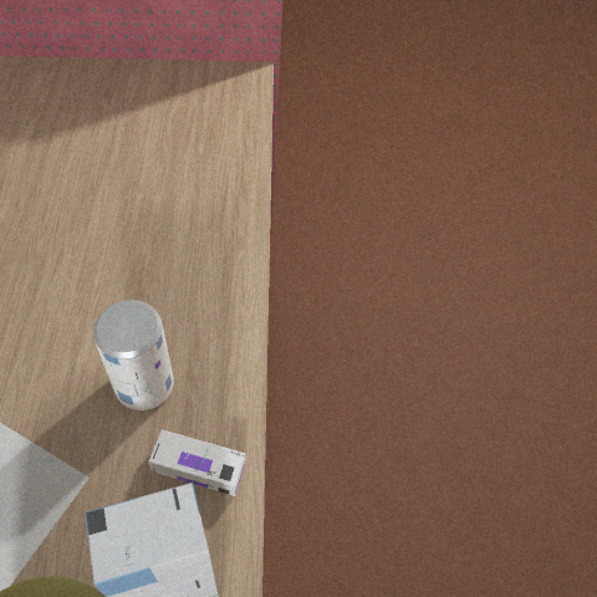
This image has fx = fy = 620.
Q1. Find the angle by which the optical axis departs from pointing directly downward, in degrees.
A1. 35

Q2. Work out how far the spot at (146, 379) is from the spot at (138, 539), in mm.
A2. 256

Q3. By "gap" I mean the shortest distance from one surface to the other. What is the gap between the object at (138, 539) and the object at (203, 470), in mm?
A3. 68

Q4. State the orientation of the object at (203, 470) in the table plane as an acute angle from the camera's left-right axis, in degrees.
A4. 14

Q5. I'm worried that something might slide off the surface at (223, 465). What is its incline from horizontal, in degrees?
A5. 0

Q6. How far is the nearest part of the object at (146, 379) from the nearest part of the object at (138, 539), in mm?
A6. 170

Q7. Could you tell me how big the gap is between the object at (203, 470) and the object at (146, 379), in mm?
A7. 37

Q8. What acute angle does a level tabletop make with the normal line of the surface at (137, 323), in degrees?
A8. 90

